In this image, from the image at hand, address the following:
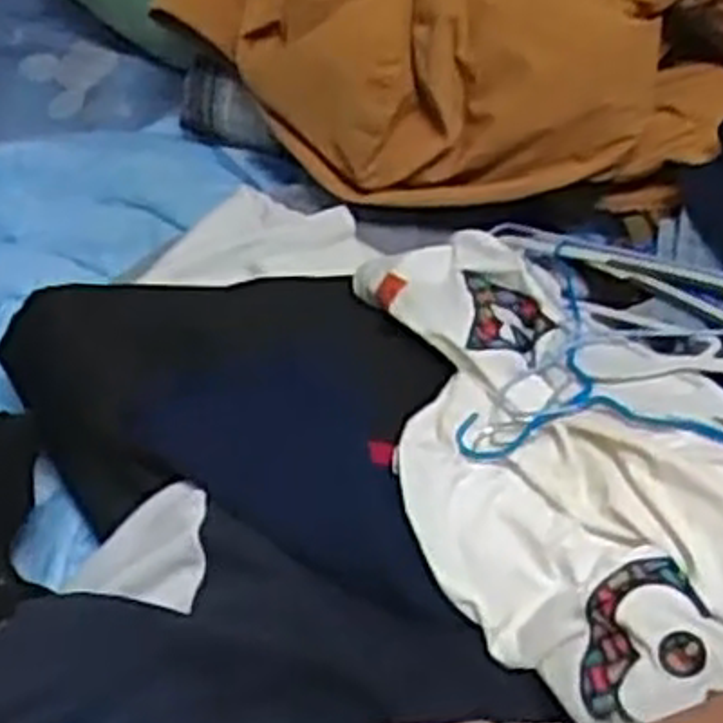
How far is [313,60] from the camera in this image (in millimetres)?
1047

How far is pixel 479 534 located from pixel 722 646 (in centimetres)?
16.7

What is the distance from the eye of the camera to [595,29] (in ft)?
3.236

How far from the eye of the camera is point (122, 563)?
2.618 feet

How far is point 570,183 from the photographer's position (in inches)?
41.23

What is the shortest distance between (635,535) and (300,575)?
0.217m

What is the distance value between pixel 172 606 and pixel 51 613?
7.6cm

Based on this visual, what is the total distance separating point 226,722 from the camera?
0.722m

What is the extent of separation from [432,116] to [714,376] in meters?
0.362

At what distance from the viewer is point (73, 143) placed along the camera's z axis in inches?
51.17

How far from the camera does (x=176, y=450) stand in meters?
0.835

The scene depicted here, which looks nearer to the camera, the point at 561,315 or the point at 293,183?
the point at 561,315

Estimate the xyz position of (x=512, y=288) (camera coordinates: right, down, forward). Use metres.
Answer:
(0.118, -0.057, 0.938)

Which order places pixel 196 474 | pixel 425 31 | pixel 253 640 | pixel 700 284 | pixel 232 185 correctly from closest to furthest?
pixel 253 640 → pixel 196 474 → pixel 700 284 → pixel 425 31 → pixel 232 185

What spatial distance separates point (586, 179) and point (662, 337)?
0.227 meters

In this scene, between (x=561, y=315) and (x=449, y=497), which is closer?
(x=449, y=497)

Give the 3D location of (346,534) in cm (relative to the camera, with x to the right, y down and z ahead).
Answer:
(-1.0, 11.6, 80.8)

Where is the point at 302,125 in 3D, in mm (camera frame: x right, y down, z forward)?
(-52, -210, 1064)

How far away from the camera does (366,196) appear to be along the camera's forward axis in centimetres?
108.0

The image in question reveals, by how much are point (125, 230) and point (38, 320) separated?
0.254 m

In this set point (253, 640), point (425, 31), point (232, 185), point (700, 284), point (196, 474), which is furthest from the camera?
point (232, 185)

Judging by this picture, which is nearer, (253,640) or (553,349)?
(253,640)

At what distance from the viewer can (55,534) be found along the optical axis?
3.014ft
